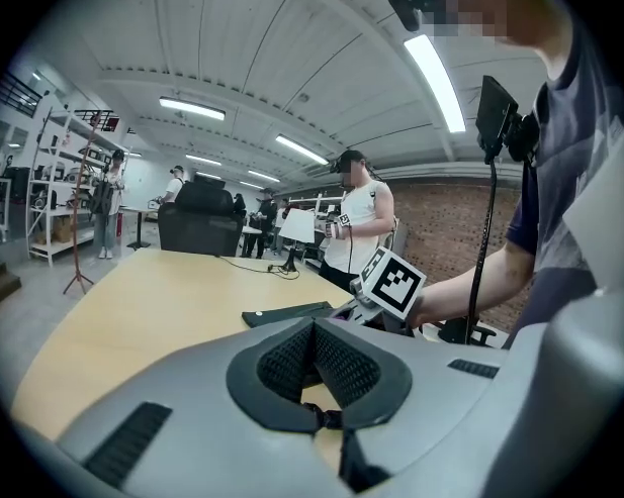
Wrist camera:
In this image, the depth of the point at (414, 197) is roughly eight feet.
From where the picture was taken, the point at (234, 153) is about thirteen feet away.
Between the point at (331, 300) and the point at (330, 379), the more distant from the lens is the point at (331, 300).
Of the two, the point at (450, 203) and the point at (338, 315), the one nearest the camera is the point at (338, 315).
